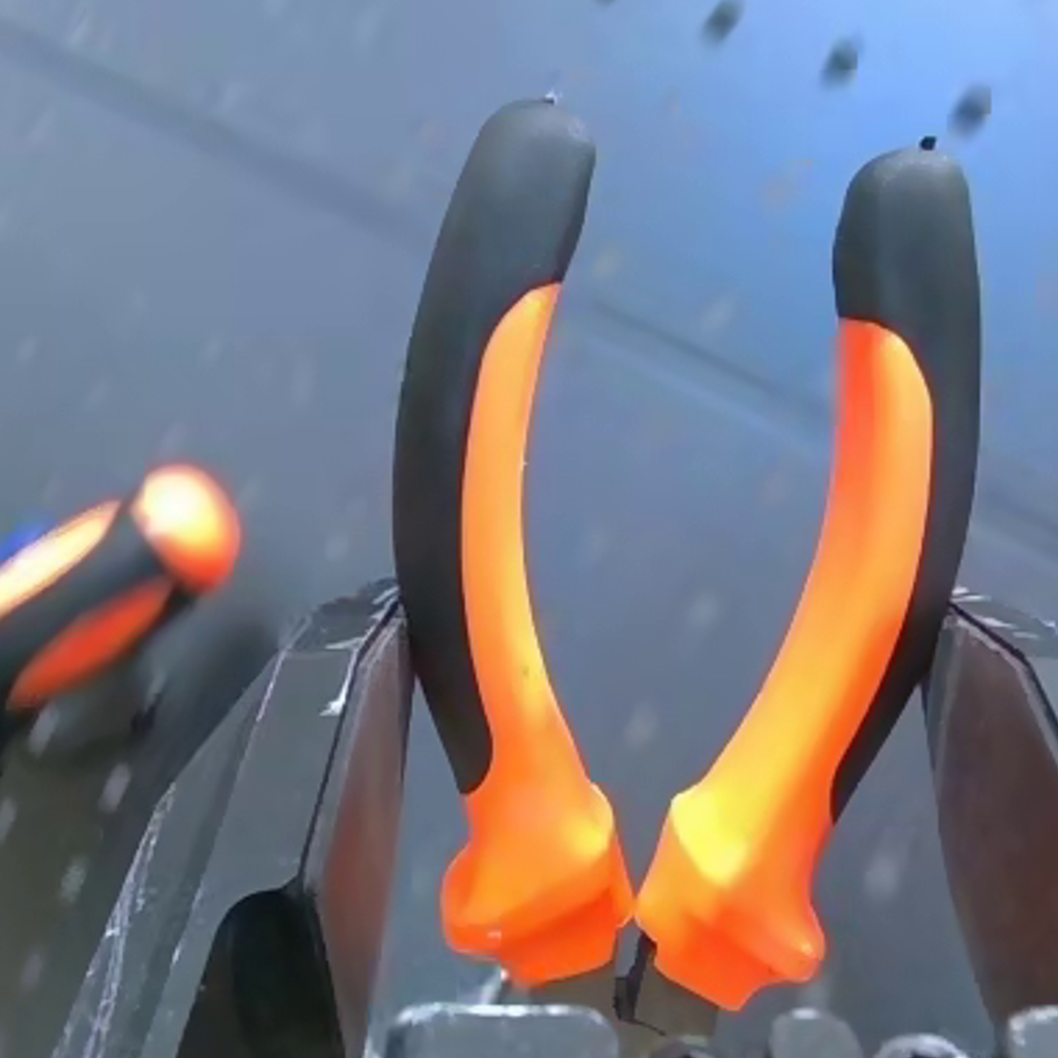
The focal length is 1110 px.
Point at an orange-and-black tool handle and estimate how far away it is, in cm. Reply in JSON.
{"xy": [730, 920], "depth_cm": 11.9}
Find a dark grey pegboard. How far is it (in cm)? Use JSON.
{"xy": [73, 204], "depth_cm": 26.1}
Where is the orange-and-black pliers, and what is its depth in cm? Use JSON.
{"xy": [538, 895], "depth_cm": 11.9}
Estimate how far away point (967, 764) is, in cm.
11.6
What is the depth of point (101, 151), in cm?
25.9
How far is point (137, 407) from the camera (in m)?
0.250
